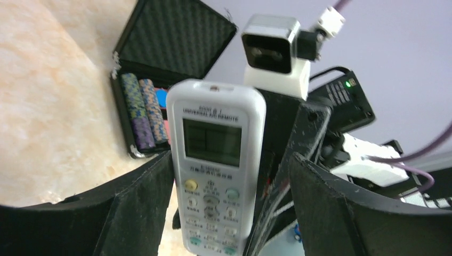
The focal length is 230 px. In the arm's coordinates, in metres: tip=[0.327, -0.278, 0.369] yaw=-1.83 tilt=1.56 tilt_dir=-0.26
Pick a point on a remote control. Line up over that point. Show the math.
Remote control: pixel (217, 110)
Going straight down, the gripper lands at: (44, 244)
Offset right in the picture ≈ -0.042 m (as if seen from straight overhead; perspective puts the point's pixel right of the landing spot)
Offset up in the picture ≈ -0.007 m (as if seen from straight overhead; perspective puts the point's pixel above the landing spot)
Picture right, in the arm's axes = (cos(yaw), sin(yaw)) = (cos(-1.83), sin(-1.83)) = (-0.256, -0.967)
Picture up, in the arm's axes = (-sin(yaw), cos(yaw)) = (0.967, -0.256)
Move = offset right × picture right + offset up × picture up = -0.042 × (-0.256, -0.967) + (-0.007) × (0.967, -0.256) = (0.004, 0.042) m
New position = tip + move = (0.327, -0.278) + (0.004, 0.042) = (0.331, -0.236) m
Length of the move = √(0.004² + 0.042²) = 0.042 m
Already lined up (within 0.02 m)? 0.042 ≥ 0.02, so no
